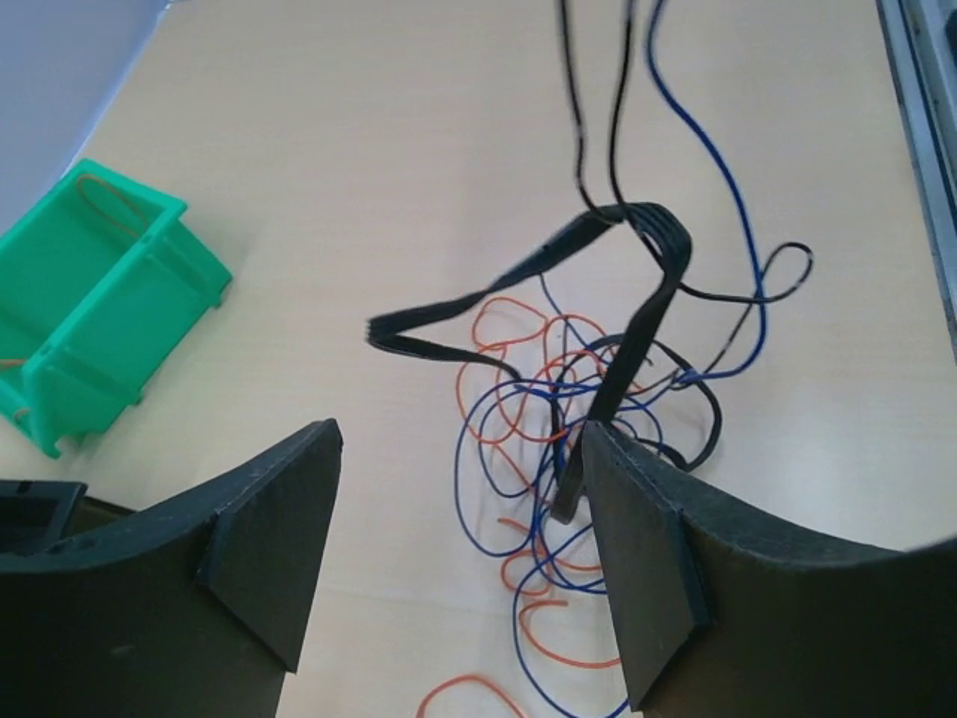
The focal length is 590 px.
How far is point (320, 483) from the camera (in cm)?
13.3
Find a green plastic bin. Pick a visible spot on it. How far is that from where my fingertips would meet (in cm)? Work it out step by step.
Where the fingertips would meet: pixel (459, 431), depth ~ 14.9 cm
Green plastic bin: pixel (108, 280), depth ~ 36.0 cm
Forward = object depth - fingertip depth = 36.0 - 14.9 = 21.1 cm
Right of the fingertips ~ -22.7 cm
Down from the fingertips ~ -7.0 cm
Distance = sqrt(forward**2 + right**2 + down**2) = sqrt(21.1**2 + (-22.7)**2 + (-7.0)**2) = 31.8 cm
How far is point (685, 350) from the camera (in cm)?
34.2
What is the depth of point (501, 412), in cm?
34.9
